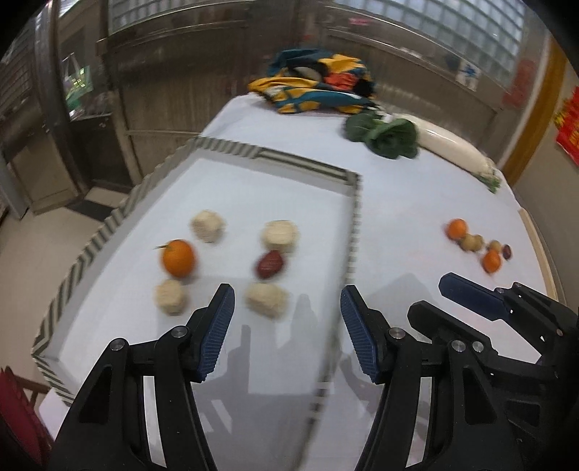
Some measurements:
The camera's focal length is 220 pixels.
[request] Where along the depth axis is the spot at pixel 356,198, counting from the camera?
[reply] 22.7 centimeters
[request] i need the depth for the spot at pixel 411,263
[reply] 21.9 centimeters
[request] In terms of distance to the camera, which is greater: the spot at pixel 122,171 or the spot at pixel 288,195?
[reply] The spot at pixel 122,171
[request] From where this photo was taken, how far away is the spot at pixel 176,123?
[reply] 72.8 centimeters
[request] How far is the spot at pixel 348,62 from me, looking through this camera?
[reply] 42.7 centimeters
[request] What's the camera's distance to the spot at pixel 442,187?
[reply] 33.0 centimeters
